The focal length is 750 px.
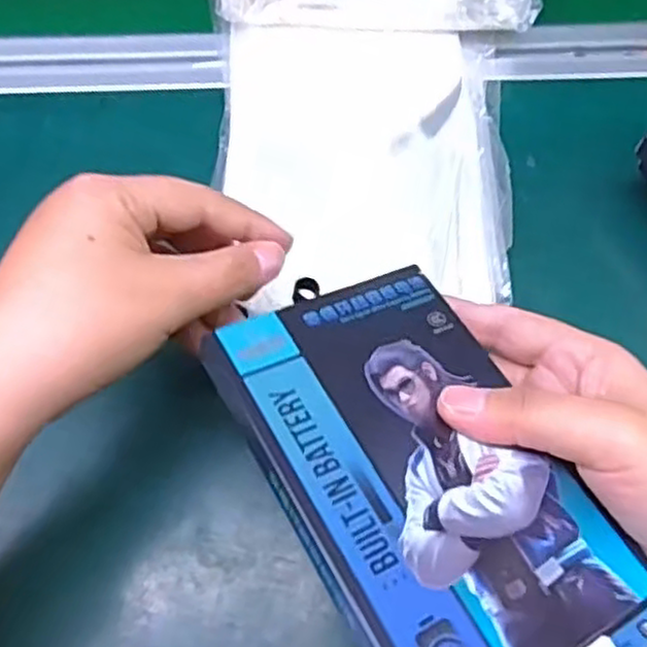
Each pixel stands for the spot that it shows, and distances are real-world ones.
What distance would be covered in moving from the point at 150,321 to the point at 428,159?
0.196 meters

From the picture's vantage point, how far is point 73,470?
0.360 metres

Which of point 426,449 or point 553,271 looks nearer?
point 426,449

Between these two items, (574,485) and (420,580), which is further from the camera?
(574,485)

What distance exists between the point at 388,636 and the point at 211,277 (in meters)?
0.134

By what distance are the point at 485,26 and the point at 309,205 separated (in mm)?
149

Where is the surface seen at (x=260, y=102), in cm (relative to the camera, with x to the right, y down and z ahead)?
(-3.4, -12.1, 40.9)

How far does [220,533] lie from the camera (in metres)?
0.328

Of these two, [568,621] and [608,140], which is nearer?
[568,621]

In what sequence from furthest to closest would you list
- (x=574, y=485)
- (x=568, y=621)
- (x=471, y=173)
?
(x=471, y=173) > (x=574, y=485) > (x=568, y=621)

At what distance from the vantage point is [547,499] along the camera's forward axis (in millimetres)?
249

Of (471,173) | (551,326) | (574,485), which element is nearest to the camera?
(574,485)

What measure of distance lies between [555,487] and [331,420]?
0.080 m

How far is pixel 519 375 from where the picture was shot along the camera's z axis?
0.291 m

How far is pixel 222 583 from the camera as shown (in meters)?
0.320

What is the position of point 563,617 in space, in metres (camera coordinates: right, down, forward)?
(0.073, 0.089, 0.225)

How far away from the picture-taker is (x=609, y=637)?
22.3cm

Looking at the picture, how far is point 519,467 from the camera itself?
25.5 centimetres

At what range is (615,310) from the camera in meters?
0.379

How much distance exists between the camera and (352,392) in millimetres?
264

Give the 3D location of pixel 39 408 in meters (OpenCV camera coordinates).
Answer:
(-0.088, 0.026, 0.242)

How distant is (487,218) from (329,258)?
0.270 feet

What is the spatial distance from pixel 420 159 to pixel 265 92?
0.311 ft
